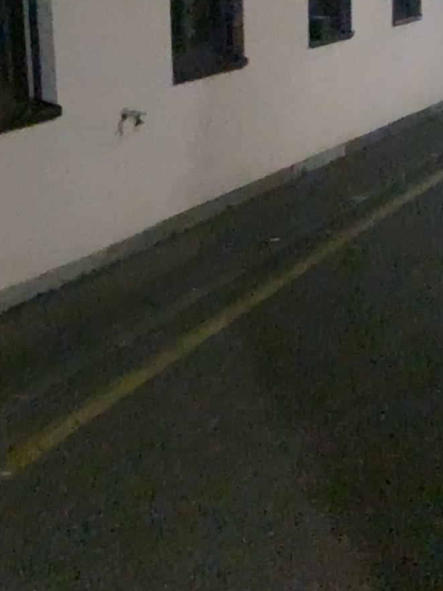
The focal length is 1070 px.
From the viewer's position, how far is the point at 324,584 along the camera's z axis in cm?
289

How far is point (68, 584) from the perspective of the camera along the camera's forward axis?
291 cm

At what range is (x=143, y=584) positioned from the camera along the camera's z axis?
2.90 meters

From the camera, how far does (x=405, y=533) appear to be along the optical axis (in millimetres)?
3138

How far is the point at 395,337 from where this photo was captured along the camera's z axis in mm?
4765

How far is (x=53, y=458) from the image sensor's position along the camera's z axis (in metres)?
3.68

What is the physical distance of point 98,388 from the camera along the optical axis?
4.29 meters

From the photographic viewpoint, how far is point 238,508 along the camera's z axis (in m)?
3.31
